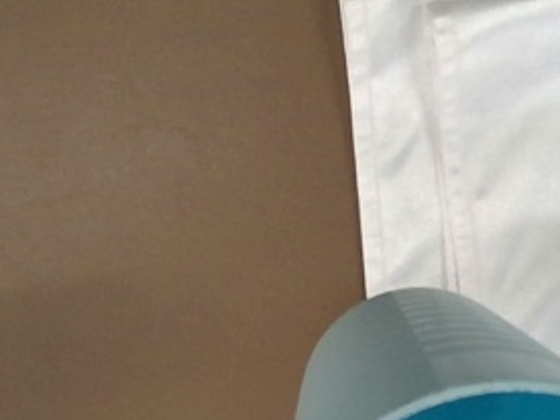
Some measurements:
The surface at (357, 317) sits 192 mm from the camera.
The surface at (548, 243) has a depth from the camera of 390 mm.
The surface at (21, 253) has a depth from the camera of 412 mm.
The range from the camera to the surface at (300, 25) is 394 mm.
